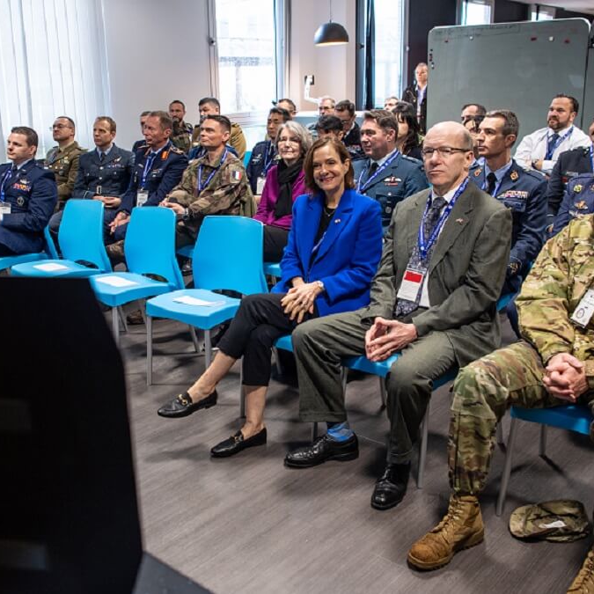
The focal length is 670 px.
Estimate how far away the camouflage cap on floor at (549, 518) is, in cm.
220.9
